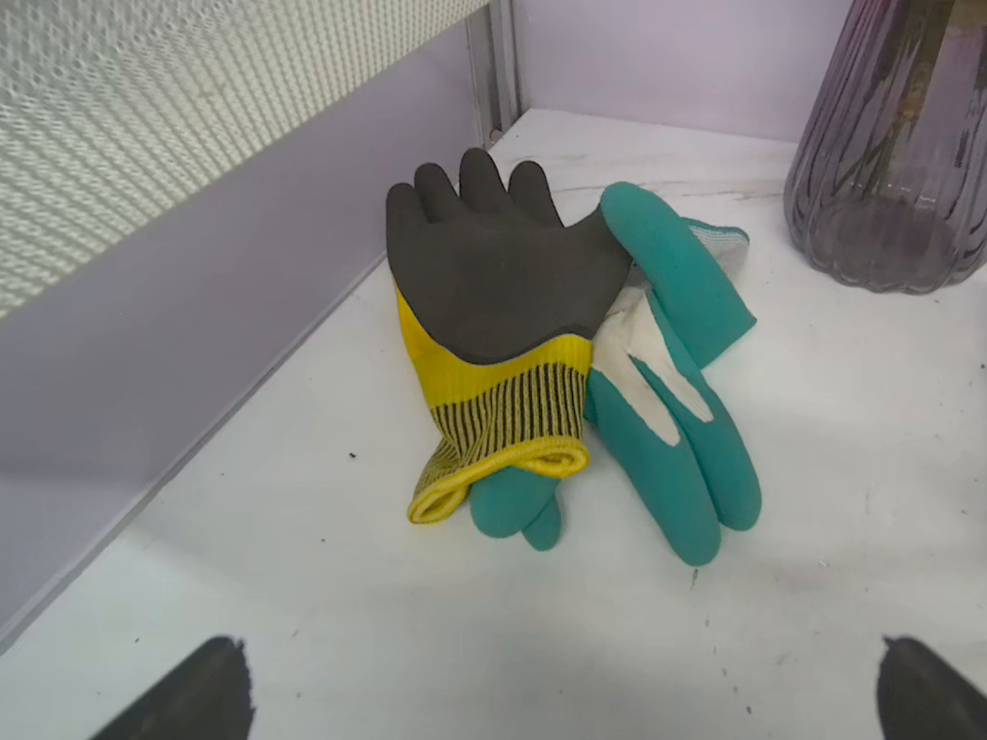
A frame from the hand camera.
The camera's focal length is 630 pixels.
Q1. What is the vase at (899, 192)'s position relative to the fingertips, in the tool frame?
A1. Roughly 147 millimetres right, 7 millimetres up and 212 millimetres forward.

